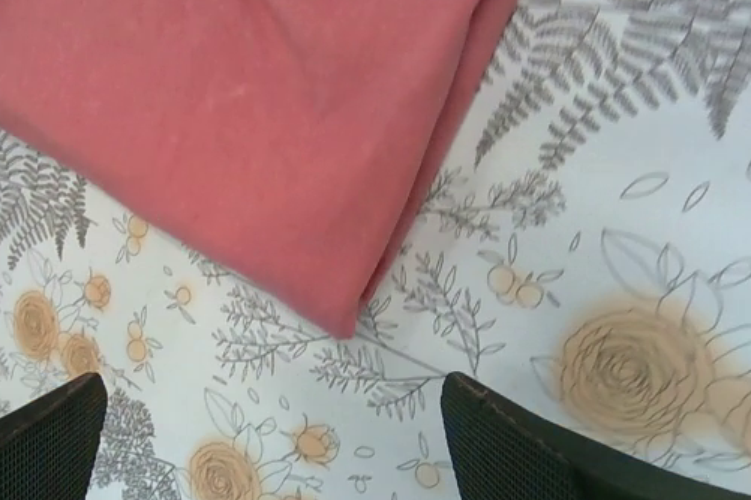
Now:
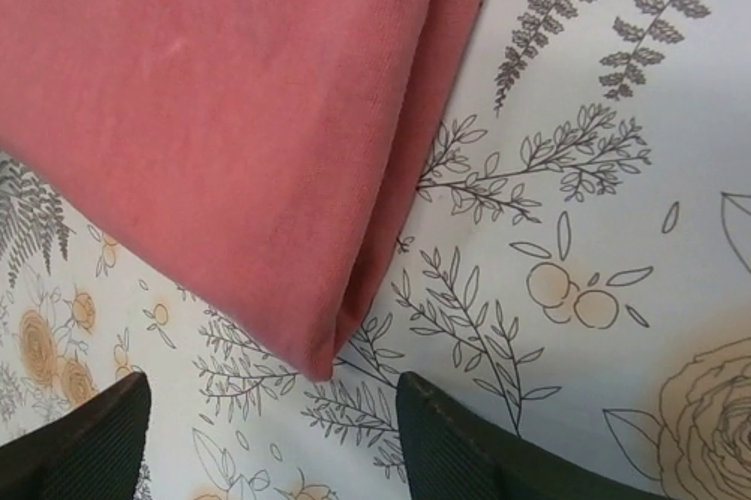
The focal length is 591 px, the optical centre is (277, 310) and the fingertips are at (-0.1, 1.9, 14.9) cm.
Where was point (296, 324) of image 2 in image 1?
[335, 300]
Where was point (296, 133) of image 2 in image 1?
[349, 167]
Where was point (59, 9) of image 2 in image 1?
[124, 44]
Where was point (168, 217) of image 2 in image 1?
[225, 217]
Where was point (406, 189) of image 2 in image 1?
[412, 212]
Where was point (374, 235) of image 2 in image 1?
[391, 241]
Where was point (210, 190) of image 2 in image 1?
[269, 200]
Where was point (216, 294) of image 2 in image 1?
[268, 276]
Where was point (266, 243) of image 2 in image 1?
[317, 241]
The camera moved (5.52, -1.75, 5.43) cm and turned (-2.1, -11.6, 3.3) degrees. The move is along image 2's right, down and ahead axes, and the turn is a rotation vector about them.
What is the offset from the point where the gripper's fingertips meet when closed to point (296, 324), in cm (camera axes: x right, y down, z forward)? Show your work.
In image 1: (335, 300)
Lens distortion: small
With the camera's turn undone = (335, 300) rotated by (2.1, 11.6, -3.3) degrees = (459, 270)
Parallax in x = 459 - 296 = 163 px
Pixels from centre = 459 - 277 = 182 px
Depth = (focal length * move right - pixels from centre * move ahead) / parallax = (591 * 5.52 - 182 * 5.43) / 163 = (3262.32 - 988.26) / 163 = 2274.06 / 163 = 14.0 cm
Right of the camera = (x - centre x) * depth / focal length = (296 - 277) * 14.0 / 591 = 0.5 cm
Down from the camera = (y - centre y) * depth / focal length = (324 - 310) * 14.0 / 591 = 0.3 cm
From the fingertips = (right, down, depth) - fingertips = (0.5, 0.3, 14.0) - (-0.1, 1.9, 14.9) = (0.6, -1.6, -0.9) cm
If I closed now, would that point be between the fingertips? no
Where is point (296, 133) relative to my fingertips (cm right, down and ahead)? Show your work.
In image 1: (349, 167)
Lens distortion: small
With the camera's turn undone = (349, 167) rotated by (2.1, 11.6, -3.3) degrees = (467, 129)
Parallax in x = 467 - 296 = 171 px
Pixels from centre = 467 - 277 = 190 px
Depth = (focal length * move right - pixels from centre * move ahead) / parallax = (591 * 5.52 - 190 * 5.43) / 171 = (3262.32 - 1031.7) / 171 = 2230.62 / 171 = 13.0 cm
Right of the camera = (x - centre x) * depth / focal length = (296 - 277) * 13.0 / 591 = 0.4 cm
Down from the camera = (y - centre y) * depth / focal length = (133 - 310) * 13.0 / 591 = -3.9 cm
From the fingertips = (right, down, depth) - fingertips = (0.4, -3.9, 13.0) - (-0.1, 1.9, 14.9) = (0.5, -5.8, -1.9) cm
If I closed now, would that point be between the fingertips? no
